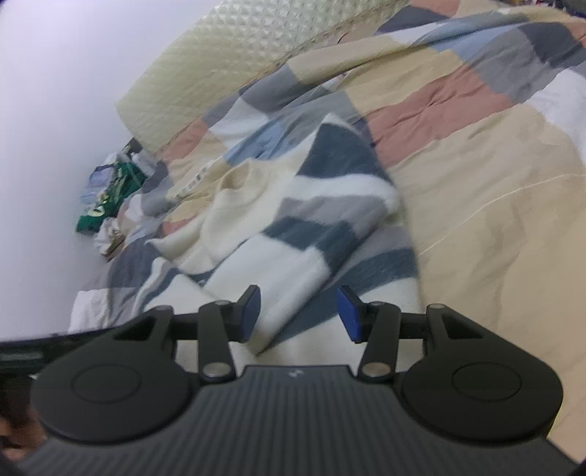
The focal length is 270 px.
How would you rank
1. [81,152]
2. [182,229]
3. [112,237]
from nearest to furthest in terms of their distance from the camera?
1. [182,229]
2. [112,237]
3. [81,152]

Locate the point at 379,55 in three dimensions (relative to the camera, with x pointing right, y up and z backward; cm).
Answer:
(18.3, 39.0, -50.7)

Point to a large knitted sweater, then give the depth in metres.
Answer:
[304,220], 0.298 metres

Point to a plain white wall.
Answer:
(55, 110)

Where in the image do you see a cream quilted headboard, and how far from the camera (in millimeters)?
[234, 62], 944 millimeters

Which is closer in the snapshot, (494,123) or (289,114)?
(494,123)

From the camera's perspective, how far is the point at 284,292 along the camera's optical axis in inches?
9.36

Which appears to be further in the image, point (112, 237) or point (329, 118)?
point (112, 237)

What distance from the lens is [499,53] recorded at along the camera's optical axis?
0.324 metres

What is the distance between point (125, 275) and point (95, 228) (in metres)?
0.753

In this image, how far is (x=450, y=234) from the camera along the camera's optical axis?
0.200m

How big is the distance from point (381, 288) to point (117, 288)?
679 mm

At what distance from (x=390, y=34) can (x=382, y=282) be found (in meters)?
0.604

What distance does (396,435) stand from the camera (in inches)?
1.42

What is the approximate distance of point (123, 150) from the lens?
1.285 m

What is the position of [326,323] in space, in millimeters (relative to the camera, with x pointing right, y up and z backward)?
(22, -75, -201)

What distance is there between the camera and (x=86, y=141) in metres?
1.257

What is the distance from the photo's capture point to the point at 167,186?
843 mm

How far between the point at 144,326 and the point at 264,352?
16.6cm

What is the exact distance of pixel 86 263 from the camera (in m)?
1.091
